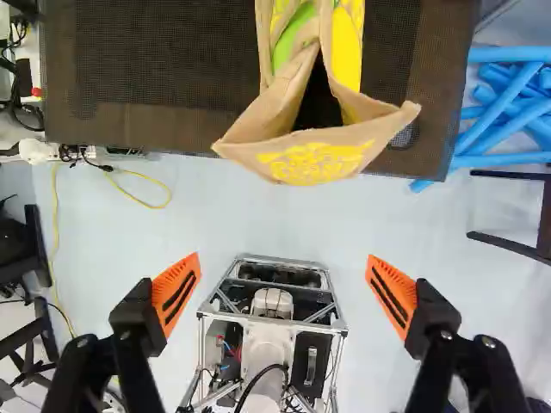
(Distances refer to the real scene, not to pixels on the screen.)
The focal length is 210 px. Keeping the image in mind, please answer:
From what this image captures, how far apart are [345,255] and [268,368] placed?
811 mm

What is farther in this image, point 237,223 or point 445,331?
point 237,223

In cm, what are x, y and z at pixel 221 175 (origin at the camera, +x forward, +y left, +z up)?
(120.3, 36.4, 23.0)

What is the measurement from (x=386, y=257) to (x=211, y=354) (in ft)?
3.473

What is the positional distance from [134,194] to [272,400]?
1.276 metres

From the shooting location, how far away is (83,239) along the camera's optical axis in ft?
4.324

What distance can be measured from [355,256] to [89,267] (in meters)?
1.761

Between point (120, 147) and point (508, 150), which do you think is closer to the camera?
point (120, 147)

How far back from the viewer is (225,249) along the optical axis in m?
1.301

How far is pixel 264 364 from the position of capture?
650 mm

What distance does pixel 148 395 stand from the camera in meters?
0.080

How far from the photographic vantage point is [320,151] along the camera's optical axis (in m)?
0.270

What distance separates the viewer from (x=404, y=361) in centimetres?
143.5

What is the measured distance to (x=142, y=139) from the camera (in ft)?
1.782

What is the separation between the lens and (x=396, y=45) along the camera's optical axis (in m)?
0.467

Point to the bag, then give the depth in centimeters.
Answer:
(314, 159), 30.8 centimeters

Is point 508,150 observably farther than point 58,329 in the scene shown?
No

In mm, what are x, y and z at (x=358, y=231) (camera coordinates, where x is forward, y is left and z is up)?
(1243, -448, -105)
